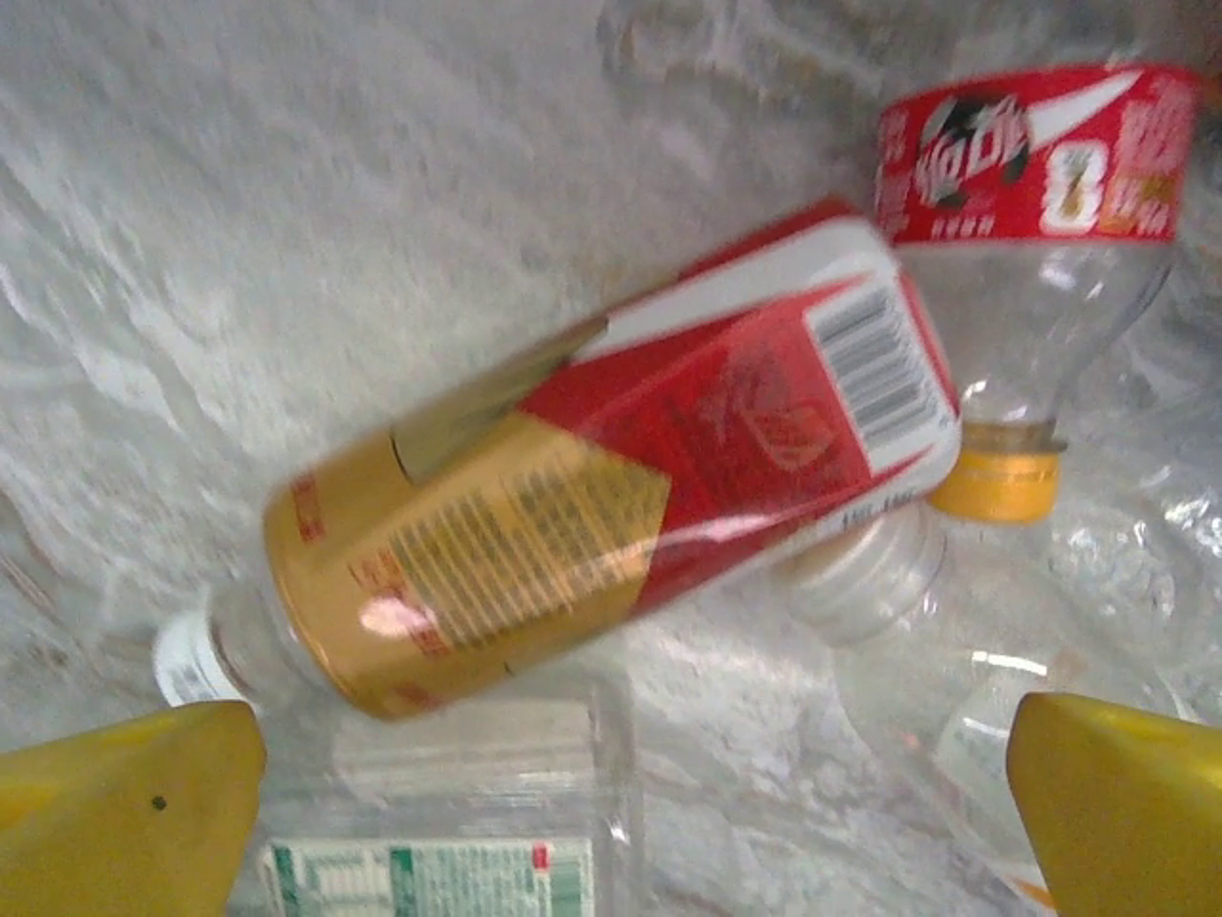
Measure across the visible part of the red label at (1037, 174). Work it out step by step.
Actual size ≈ 3.0 cm
Edges: (1037, 72), (1038, 238)
Size in pixels = sqrt((1038 - 1037)^2 + (238 - 72)^2) = 166 px
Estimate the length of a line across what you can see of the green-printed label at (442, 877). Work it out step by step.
Actual size ≈ 7.3 cm
Edges: (264, 877), (592, 877)
Size in pixels = 592 - 264 = 328 px
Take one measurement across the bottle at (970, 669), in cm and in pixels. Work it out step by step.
Actual size ≈ 6.4 cm
Edges: (886, 763), (1051, 582)
Size in pixels = sqrt((1051 - 886)^2 + (763 - 582)^2) = 245 px
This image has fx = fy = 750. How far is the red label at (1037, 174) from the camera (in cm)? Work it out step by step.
Distance from the camera = focal length * actual size / size in pixels = 750 * 3.0 / 166 = 13.6 cm
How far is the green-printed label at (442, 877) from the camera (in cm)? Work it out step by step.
Distance from the camera = focal length * actual size / size in pixels = 750 * 7.3 / 328 = 16.7 cm
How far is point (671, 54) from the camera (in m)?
0.187
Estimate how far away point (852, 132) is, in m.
0.193
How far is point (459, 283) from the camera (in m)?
0.197
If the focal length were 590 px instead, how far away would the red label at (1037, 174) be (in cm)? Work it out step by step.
Distance from the camera = focal length * actual size / size in pixels = 590 * 3.0 / 166 = 10.7 cm
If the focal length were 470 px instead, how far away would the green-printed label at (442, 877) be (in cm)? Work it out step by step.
Distance from the camera = focal length * actual size / size in pixels = 470 * 7.3 / 328 = 10.5 cm
